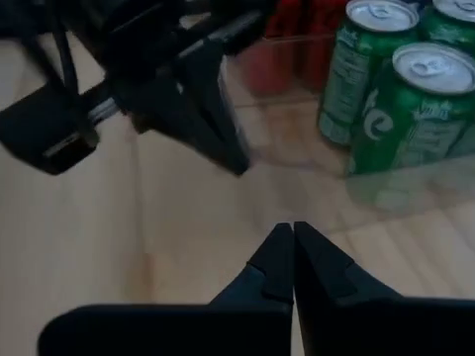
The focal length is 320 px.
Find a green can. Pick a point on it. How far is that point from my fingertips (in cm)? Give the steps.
Where the fingertips would meet: pixel (285, 234), depth ≈ 10.9 cm
Green can: pixel (423, 104), depth ≈ 21.2 cm
Ahead = object depth - fingertip depth = 21.2 - 10.9 = 10.3 cm
Right of the fingertips ≈ 10.1 cm
Down from the fingertips ≈ -6.8 cm
Straight-line distance = √(ahead² + right² + down²) = √(10.3² + 10.1² + (-6.8)²) = 15.9 cm
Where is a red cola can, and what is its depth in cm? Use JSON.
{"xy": [273, 62], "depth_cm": 35.3}
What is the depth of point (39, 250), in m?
0.261
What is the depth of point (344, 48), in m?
0.263
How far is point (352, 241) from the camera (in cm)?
26.8
